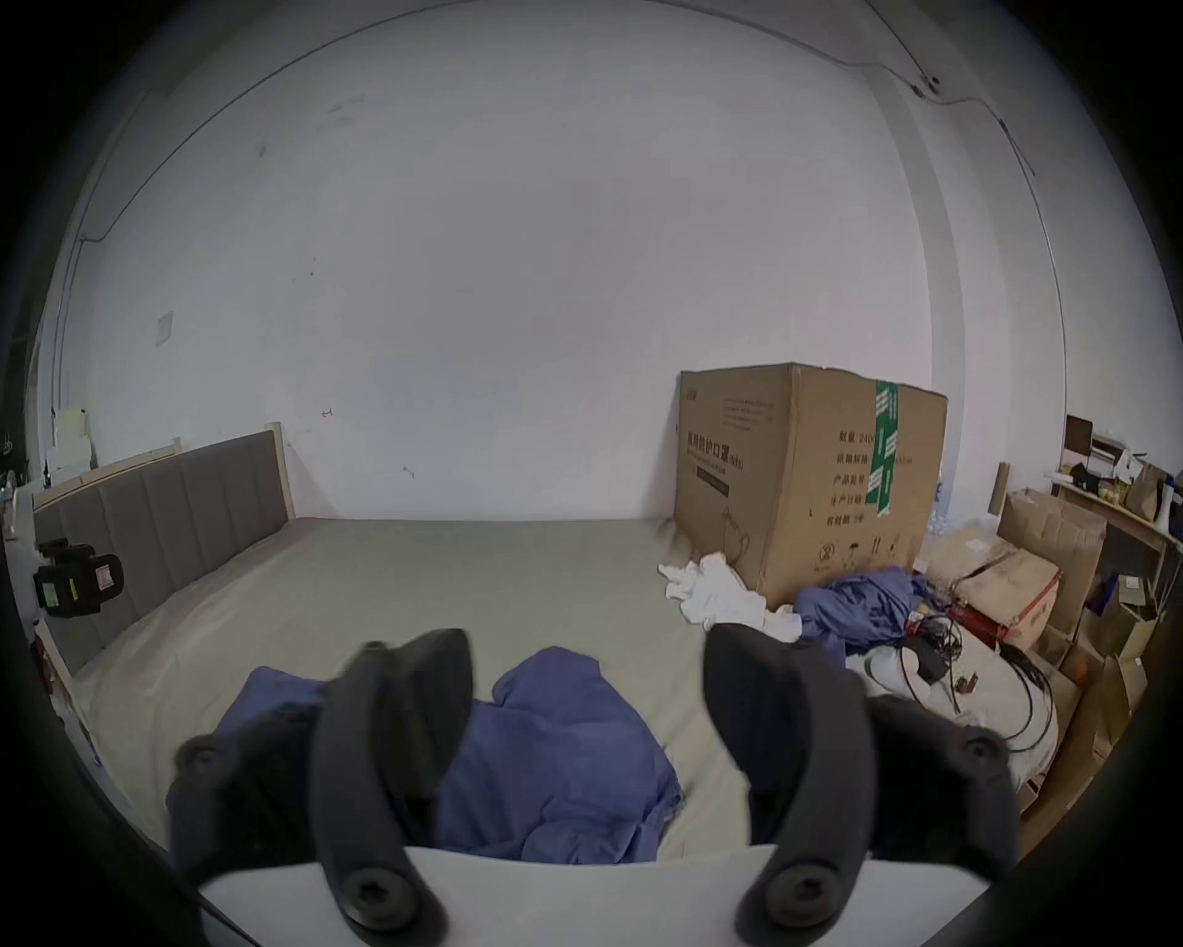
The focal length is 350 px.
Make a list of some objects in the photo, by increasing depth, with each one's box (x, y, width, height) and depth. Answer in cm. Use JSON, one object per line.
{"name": "blue cloth", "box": [793, 567, 127, 97], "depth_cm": 49.4}
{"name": "large cardboard box", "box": [675, 364, 272, 245], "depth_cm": 55.8}
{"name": "white cloth", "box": [658, 552, 144, 91], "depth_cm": 66.7}

